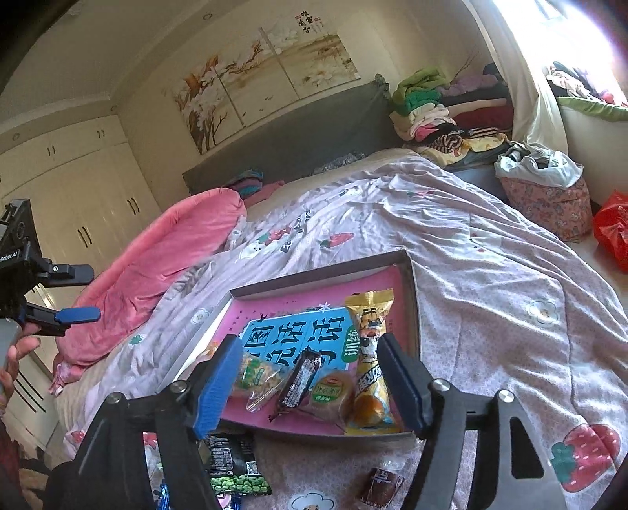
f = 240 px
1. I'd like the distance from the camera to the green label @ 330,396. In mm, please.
166
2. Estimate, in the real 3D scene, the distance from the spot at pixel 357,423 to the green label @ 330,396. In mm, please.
31
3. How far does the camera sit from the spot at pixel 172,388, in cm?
6.9
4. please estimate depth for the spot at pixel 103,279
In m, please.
0.653
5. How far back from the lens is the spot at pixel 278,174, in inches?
80.9
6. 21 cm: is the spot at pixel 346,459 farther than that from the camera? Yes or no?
no
